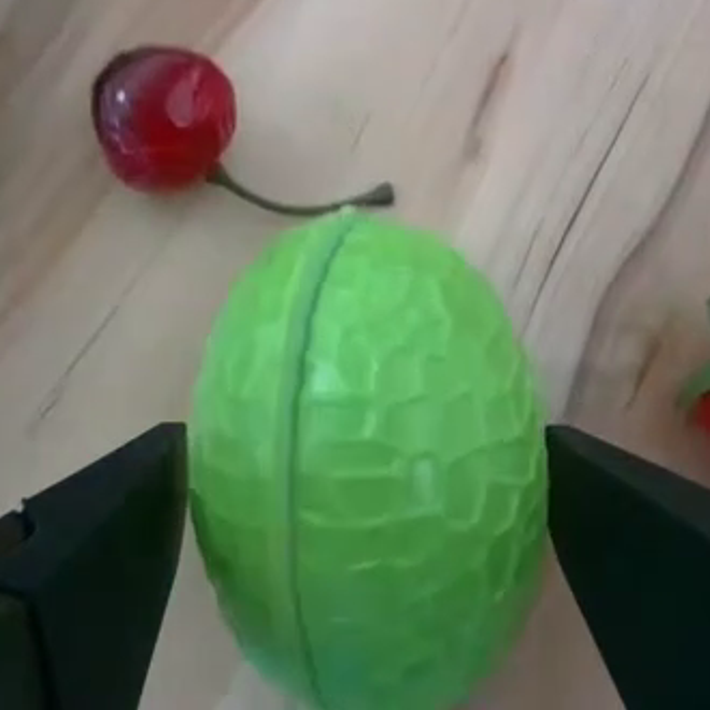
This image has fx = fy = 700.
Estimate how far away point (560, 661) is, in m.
0.14
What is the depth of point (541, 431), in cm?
9.7
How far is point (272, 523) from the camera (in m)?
0.08
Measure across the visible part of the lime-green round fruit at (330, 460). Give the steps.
Physical span: about 4.8 cm
Endpoints: (188, 460), (545, 460)
Span in pixels = 545 - 188 = 357 px
